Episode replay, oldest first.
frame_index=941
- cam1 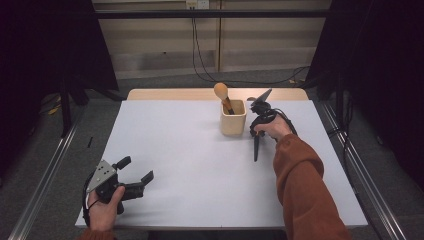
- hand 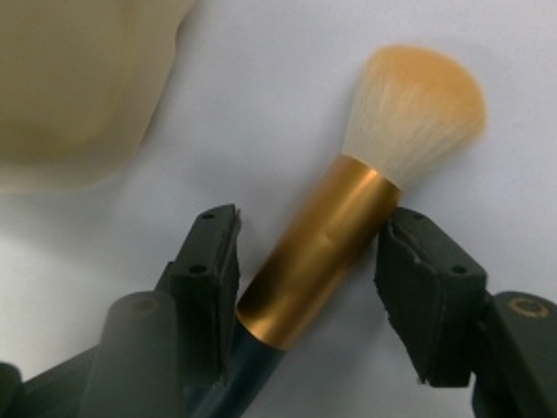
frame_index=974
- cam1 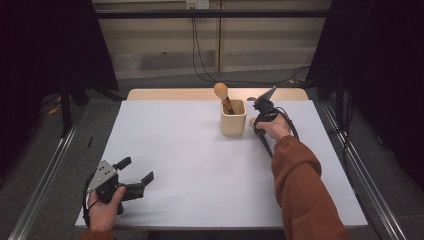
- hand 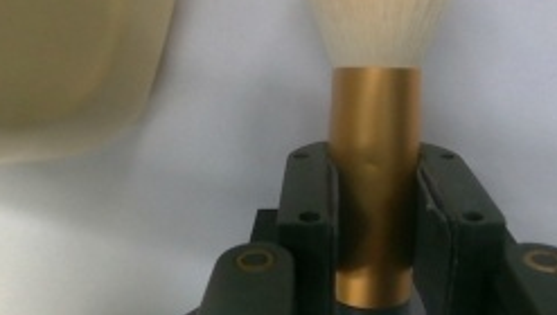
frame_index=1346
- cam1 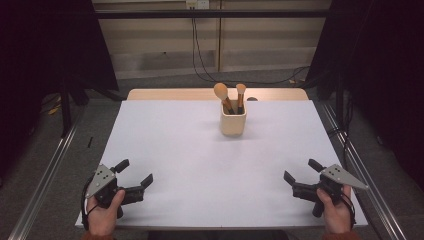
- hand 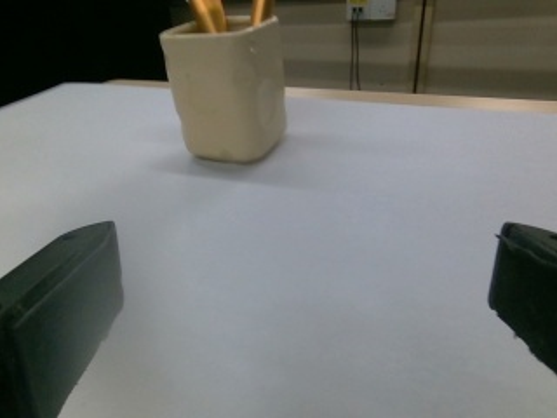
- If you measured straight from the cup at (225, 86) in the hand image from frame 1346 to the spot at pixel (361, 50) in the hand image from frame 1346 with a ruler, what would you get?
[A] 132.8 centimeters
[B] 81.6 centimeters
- [A] 132.8 centimeters
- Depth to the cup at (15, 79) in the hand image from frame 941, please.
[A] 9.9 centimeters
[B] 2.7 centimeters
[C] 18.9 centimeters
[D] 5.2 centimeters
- [D] 5.2 centimeters
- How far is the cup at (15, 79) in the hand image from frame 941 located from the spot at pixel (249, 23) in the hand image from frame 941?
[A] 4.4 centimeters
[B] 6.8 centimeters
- [B] 6.8 centimeters
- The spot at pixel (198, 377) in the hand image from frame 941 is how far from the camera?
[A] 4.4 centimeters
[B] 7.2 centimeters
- [B] 7.2 centimeters
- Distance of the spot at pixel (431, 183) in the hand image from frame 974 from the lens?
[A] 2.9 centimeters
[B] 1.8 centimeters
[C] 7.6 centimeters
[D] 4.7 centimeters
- [C] 7.6 centimeters
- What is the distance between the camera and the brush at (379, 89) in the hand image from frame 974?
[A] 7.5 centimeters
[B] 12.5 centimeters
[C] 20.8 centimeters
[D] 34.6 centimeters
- [A] 7.5 centimeters
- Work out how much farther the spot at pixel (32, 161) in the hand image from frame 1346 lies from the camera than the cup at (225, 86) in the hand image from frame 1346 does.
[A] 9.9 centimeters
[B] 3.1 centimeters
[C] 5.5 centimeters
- [A] 9.9 centimeters
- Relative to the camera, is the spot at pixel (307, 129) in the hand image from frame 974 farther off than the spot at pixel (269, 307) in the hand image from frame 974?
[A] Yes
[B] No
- [A] Yes
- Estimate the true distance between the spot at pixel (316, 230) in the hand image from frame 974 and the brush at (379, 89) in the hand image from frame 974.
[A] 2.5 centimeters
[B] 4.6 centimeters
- [A] 2.5 centimeters
